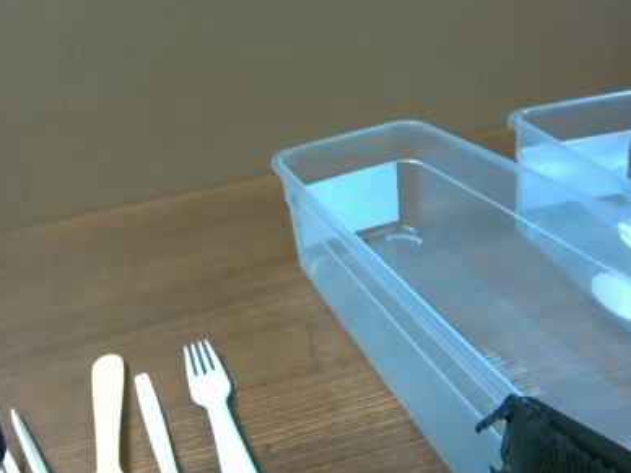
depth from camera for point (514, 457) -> 96 mm
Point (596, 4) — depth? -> 643 mm
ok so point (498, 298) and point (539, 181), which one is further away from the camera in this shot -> point (498, 298)
